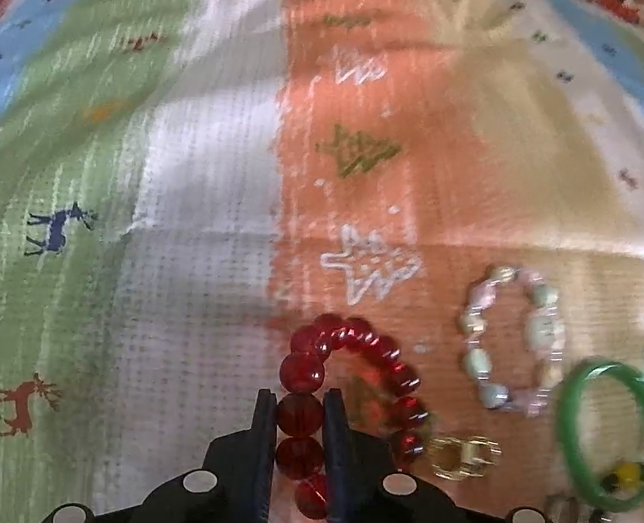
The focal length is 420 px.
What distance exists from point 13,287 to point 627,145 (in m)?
0.401

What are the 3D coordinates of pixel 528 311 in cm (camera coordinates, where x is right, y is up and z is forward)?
(9.5, -2.1, 17.7)

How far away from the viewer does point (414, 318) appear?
0.171 metres

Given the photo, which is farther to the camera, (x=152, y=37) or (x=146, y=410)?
(x=152, y=37)

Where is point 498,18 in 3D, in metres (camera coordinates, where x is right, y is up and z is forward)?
(0.167, 0.232, 0.326)

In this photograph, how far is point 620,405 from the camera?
0.160 metres

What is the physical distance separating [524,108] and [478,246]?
0.135 meters

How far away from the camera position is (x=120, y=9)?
0.269 metres

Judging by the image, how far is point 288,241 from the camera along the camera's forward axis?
0.592 feet

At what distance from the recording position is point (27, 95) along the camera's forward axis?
21.3 cm

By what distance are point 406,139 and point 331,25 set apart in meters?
0.124

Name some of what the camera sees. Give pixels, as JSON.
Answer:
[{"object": "red bead bracelet", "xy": [353, 392]}]

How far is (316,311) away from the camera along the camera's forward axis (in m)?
0.166

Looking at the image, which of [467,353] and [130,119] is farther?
[130,119]

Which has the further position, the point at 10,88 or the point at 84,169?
the point at 10,88

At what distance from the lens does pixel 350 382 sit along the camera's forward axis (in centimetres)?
15.4

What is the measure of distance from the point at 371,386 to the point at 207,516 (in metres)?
0.096

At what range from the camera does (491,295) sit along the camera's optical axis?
0.585 feet
